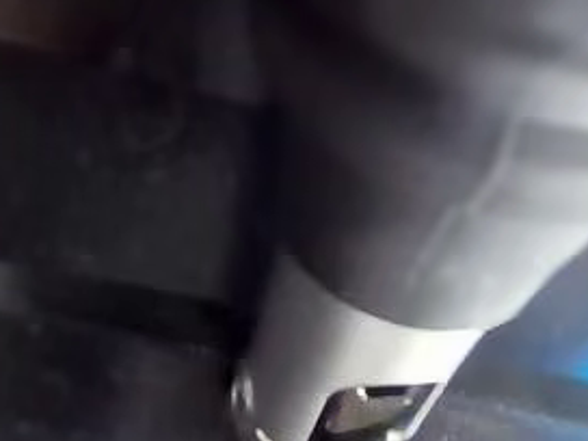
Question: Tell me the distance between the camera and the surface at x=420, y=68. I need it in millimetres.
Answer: 63 millimetres.

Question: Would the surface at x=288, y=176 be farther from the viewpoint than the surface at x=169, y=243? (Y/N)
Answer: N.

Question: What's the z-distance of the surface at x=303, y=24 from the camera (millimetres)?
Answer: 70 millimetres.

